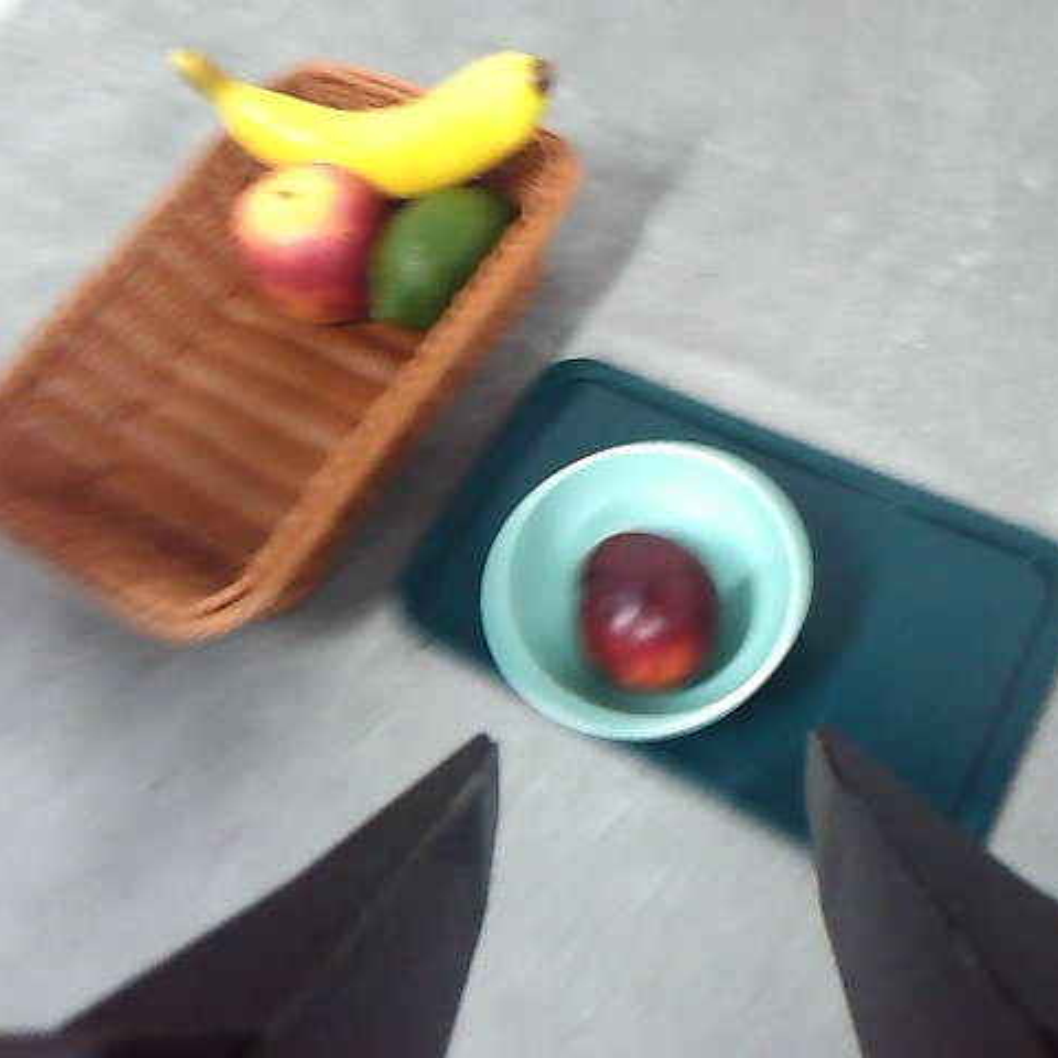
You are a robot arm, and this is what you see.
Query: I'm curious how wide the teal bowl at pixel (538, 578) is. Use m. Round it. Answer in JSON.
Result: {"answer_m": 0.13}
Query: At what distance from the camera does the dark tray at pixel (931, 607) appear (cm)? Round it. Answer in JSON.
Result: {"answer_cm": 41}
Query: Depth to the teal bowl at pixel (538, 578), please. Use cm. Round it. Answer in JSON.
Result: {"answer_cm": 41}
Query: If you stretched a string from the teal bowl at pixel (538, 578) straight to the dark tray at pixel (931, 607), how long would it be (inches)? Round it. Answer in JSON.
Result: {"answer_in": 6}
